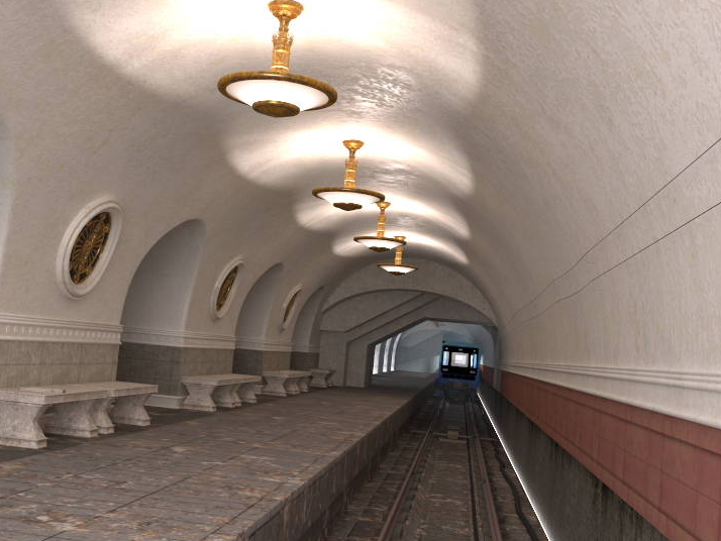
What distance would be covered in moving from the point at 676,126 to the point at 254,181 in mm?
9307

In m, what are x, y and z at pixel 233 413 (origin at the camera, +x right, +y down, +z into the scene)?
(-2.02, 2.28, 14.20)

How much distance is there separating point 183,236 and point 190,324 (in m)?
1.64

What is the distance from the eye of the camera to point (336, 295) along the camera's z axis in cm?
2667

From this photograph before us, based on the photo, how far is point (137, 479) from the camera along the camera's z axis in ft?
23.1

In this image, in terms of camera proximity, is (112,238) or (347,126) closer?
(112,238)

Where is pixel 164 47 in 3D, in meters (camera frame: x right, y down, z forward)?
(-1.77, -2.00, 7.98)

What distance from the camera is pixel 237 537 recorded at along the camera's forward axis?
540cm

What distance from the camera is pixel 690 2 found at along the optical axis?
3.61 metres

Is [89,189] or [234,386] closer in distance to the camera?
[89,189]

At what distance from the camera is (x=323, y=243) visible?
66.0ft

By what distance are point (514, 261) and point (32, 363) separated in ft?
25.6

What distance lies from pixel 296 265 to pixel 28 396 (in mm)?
12114

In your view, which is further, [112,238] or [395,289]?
[395,289]

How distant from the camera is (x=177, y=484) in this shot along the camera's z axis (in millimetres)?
6972

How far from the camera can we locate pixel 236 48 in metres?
8.46

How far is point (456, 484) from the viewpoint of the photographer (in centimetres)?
1672

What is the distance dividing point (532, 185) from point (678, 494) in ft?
15.1

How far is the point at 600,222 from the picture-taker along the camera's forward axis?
690 centimetres

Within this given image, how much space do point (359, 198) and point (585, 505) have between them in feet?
16.4

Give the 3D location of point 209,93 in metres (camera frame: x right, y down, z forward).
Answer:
(-1.60, -1.87, 9.39)

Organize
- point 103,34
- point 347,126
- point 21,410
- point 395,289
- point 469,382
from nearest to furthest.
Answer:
point 103,34 → point 21,410 → point 347,126 → point 395,289 → point 469,382

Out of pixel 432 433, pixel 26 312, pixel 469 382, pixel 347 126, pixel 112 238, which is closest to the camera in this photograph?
pixel 26 312
